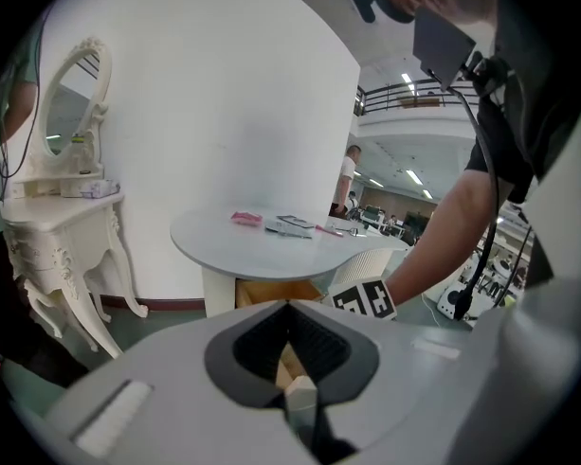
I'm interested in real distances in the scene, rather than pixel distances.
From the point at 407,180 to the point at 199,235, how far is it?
5.93 metres

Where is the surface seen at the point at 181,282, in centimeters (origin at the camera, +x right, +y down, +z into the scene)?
(-63.5, 29.3, 69.0)

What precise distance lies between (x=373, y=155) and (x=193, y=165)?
14.436 ft

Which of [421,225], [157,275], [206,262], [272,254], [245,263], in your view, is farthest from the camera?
[421,225]

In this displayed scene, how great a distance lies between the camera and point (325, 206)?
1012 millimetres

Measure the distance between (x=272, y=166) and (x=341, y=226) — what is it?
0.49m

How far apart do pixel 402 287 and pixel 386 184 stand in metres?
5.93

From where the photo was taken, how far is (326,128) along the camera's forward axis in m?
0.78

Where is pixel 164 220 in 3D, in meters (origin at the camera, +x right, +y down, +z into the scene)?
(-0.606, -0.061, 0.556)

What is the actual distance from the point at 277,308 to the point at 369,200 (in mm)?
6286

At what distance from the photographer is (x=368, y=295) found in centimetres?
17.0

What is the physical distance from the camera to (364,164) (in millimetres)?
4219

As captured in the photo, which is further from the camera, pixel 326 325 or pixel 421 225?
pixel 421 225

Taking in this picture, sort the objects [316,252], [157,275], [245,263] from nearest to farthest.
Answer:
1. [245,263]
2. [316,252]
3. [157,275]

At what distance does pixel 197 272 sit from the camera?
2.370 feet

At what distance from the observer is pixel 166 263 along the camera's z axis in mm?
617

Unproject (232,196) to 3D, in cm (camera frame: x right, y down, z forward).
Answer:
(-29.2, -18.3, 68.4)

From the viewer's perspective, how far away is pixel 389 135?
2.11 metres

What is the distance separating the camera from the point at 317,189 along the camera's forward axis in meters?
0.92

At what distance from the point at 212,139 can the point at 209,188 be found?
0.23 meters

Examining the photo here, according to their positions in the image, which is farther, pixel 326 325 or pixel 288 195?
pixel 288 195

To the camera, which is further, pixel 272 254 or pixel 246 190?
pixel 246 190

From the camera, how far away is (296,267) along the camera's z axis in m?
0.26
